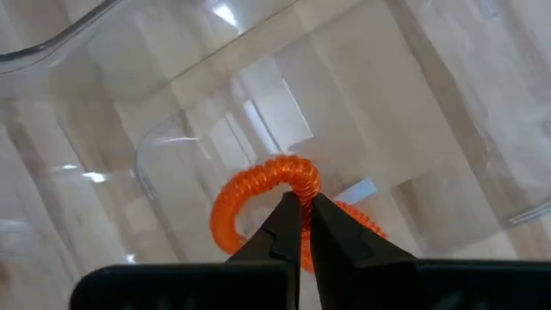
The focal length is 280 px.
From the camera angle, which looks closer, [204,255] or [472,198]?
[472,198]

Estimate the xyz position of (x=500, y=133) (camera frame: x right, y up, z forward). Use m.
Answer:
(0.119, 0.012, 0.149)

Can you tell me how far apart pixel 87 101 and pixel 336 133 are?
0.171 meters

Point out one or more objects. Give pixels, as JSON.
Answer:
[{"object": "orange spring keychain", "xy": [272, 183]}]

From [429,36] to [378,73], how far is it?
1.29 inches

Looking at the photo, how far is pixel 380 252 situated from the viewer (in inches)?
2.46

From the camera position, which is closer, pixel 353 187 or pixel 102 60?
pixel 353 187

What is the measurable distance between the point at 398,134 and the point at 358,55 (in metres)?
0.051

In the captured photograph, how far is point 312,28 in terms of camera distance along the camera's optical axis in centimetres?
16.3

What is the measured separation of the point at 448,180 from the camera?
15.5 cm

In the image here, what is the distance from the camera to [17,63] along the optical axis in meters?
0.199

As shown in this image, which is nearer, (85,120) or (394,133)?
(394,133)

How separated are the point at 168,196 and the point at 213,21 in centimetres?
11.6

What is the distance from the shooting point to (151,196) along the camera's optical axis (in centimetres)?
18.8

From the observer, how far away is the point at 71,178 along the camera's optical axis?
199 mm

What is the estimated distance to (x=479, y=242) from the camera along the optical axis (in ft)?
0.509

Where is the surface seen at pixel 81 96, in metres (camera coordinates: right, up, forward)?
(-0.139, 0.041, 0.192)

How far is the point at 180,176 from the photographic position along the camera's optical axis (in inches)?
7.23
